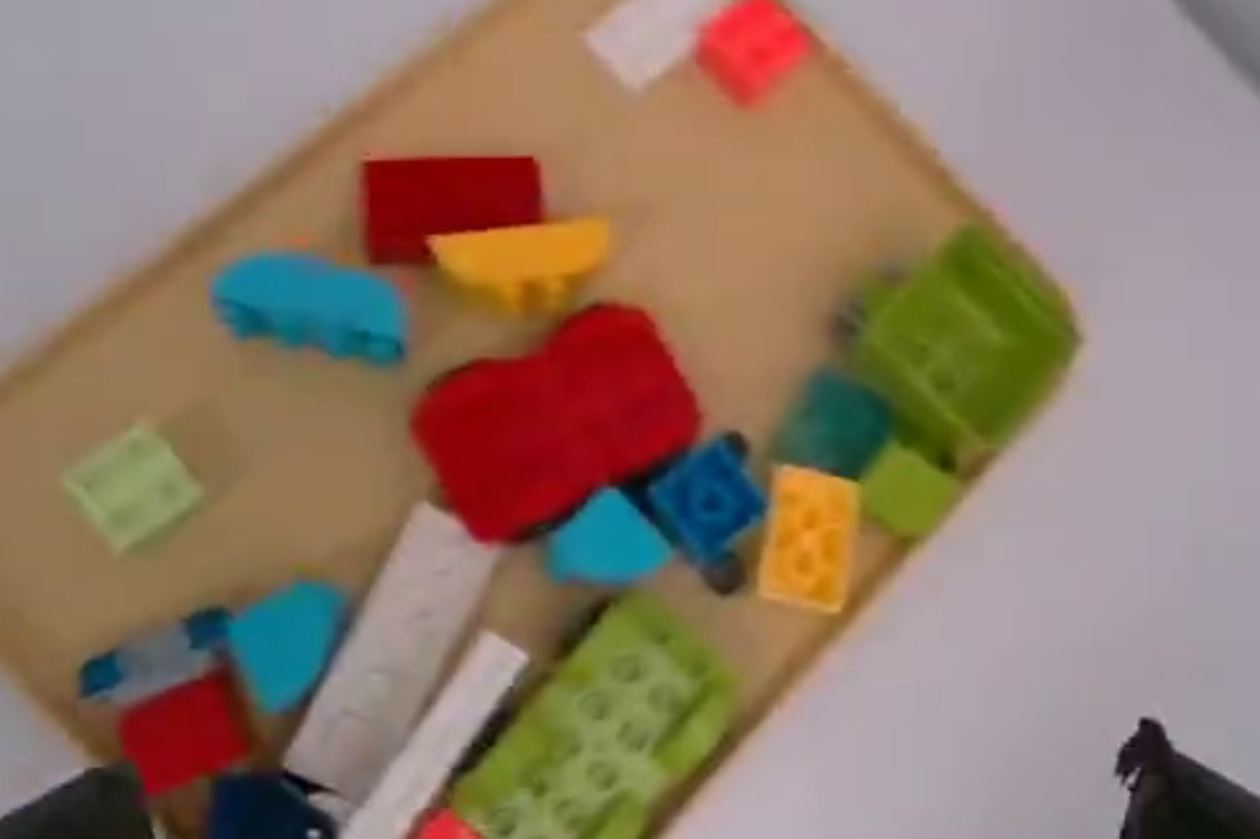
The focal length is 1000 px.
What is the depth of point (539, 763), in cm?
32.4
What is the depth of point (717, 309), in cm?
39.0
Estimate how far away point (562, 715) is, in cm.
33.0
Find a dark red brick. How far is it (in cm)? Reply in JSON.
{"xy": [455, 210], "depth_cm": 35.3}
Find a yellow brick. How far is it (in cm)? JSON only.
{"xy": [807, 541], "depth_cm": 35.8}
